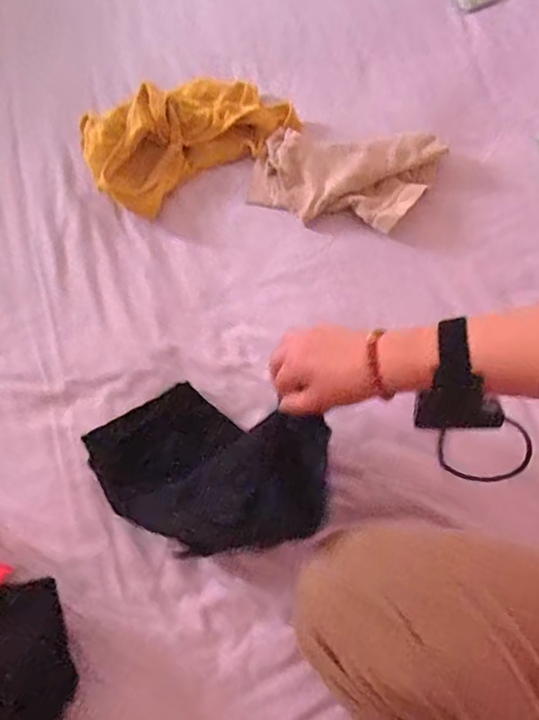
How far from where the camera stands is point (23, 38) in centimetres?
83.8

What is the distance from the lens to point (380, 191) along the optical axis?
713 millimetres

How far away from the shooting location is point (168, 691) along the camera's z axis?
1.693ft

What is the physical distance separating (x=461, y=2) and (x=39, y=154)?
2.339 feet

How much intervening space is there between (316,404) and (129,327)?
0.905 ft

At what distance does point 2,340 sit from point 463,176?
0.613 meters

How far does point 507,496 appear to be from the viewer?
586mm

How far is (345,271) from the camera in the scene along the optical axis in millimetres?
690

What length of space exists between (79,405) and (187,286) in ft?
0.628

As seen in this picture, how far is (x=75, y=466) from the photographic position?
58.7 centimetres

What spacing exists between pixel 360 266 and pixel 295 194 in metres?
0.129

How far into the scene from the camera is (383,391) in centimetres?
46.0

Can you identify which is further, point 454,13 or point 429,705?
point 454,13

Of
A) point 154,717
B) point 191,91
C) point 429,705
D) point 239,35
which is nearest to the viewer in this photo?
point 429,705

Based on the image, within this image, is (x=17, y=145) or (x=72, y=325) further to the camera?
(x=17, y=145)

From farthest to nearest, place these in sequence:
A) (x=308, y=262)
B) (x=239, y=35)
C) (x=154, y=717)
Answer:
(x=239, y=35) → (x=308, y=262) → (x=154, y=717)

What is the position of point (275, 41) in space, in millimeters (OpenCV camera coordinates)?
(9, -487, 862)

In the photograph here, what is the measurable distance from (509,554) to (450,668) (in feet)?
0.336

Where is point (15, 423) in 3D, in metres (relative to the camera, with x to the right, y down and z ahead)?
(-0.274, 0.069, 0.607)

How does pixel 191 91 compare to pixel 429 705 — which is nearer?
pixel 429 705

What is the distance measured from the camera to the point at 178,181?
2.445 ft

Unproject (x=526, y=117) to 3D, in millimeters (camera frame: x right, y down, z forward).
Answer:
(365, -344, 798)

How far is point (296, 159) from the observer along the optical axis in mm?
718
